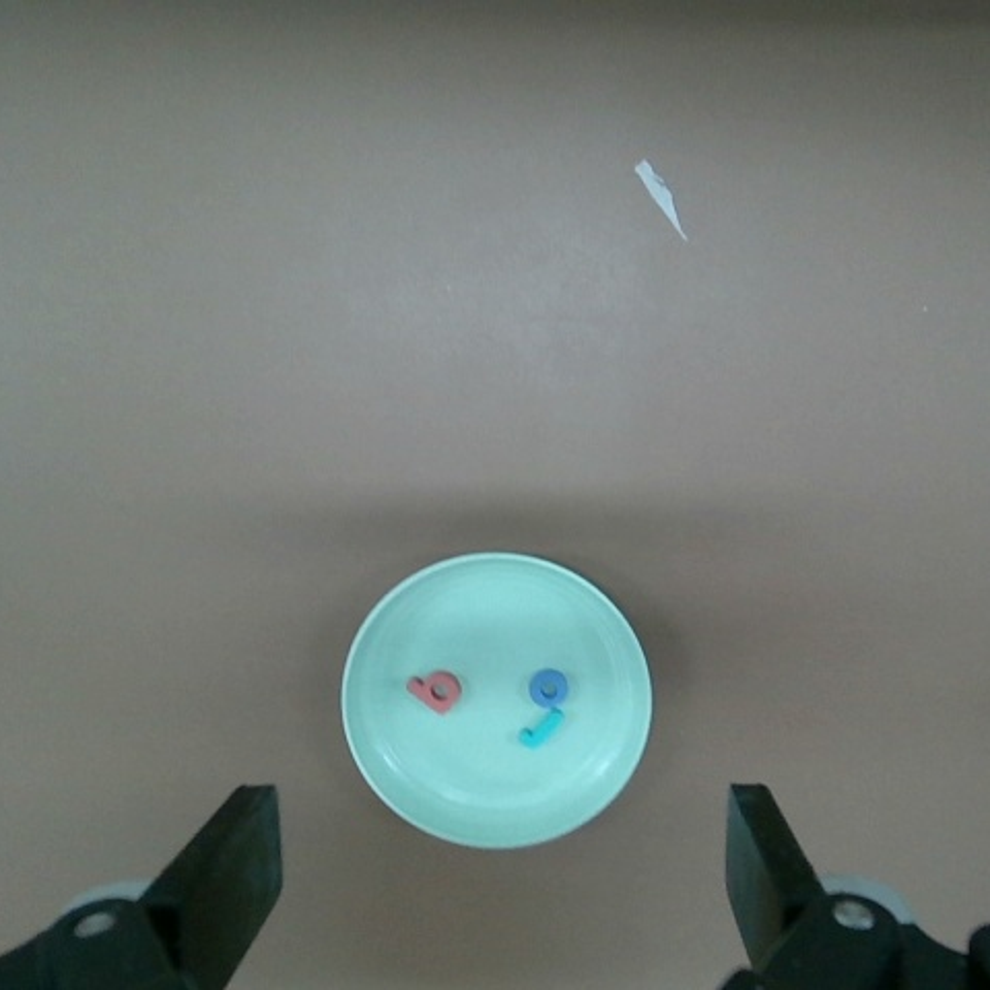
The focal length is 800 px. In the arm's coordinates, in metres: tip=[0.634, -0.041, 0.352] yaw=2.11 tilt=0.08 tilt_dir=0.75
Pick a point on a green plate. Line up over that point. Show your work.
Green plate: at (415, 772)
Going straight down, the gripper lands at: (529, 505)
Error right in the picture ≈ -0.081 m
Error up in the picture ≈ -0.176 m
Picture right, in the arm's axes = (cos(yaw), sin(yaw)) = (cos(2.11), sin(2.11)) = (-0.513, 0.858)
Picture up, in the arm's axes = (-sin(yaw), cos(yaw)) = (-0.858, -0.513)
Move = error right · picture right + error up · picture up = -0.081 · (-0.513, 0.858) + (-0.176) · (-0.858, -0.513) = (0.193, 0.021) m
Goal = tip + move = (0.634, -0.041) + (0.193, 0.021) = (0.827, -0.020) m
Distance to move = √(0.193² + 0.021²) = 0.194 m
Lined up before moving (within 0.02 m)? 0.194 ≥ 0.02, so no
